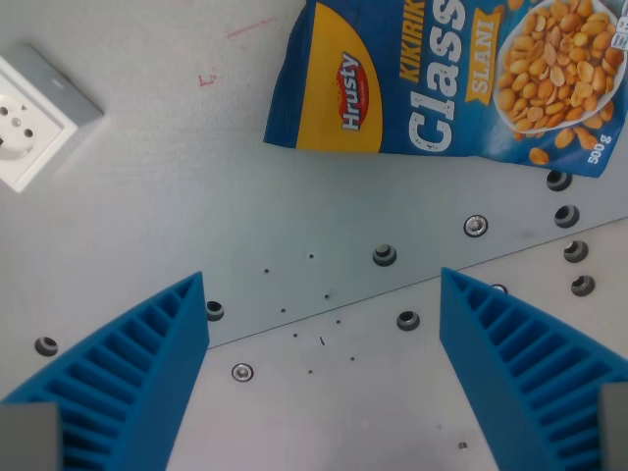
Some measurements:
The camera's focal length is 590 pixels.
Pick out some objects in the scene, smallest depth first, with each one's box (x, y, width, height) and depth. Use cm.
1. white power socket: [0, 45, 102, 147]; 36.1 cm
2. blue peanut bag: [265, 0, 363, 177]; 37.8 cm

